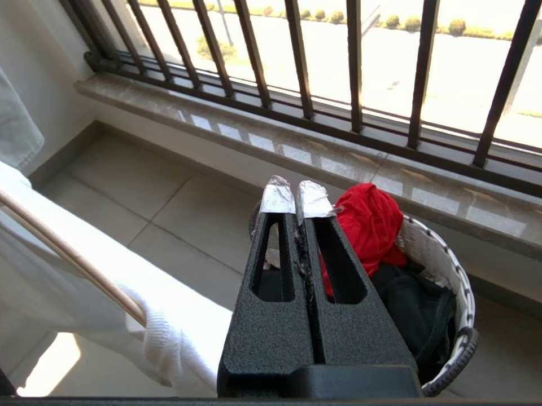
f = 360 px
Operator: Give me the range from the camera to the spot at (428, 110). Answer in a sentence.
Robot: In camera coordinates, the spot at (428, 110) has a depth of 73.8 cm.
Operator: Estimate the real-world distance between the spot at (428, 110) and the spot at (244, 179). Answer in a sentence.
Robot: The real-world distance between the spot at (428, 110) and the spot at (244, 179) is approximately 61.3 cm.
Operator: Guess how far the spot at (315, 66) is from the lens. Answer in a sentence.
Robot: The spot at (315, 66) is at a depth of 82.3 cm.
